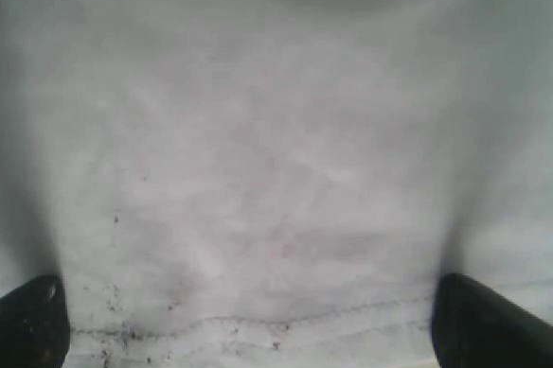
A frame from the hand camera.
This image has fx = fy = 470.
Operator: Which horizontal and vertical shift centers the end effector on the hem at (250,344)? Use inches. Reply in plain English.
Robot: The planar move that aligns the end effector with the hem at (250,344) is 0.0 inches to the left and 0.5 inches down.
